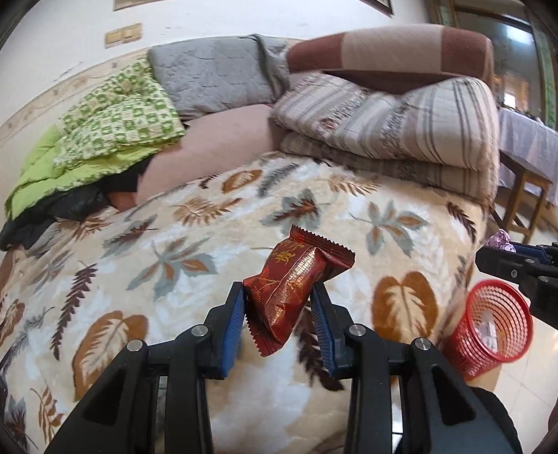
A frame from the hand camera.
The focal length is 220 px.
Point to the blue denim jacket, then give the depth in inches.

The camera can't see the blue denim jacket from here.

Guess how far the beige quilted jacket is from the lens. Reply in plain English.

I can't answer that: there isn't a beige quilted jacket in the photo.

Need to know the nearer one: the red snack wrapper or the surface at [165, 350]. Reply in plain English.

The surface at [165, 350], it seems.

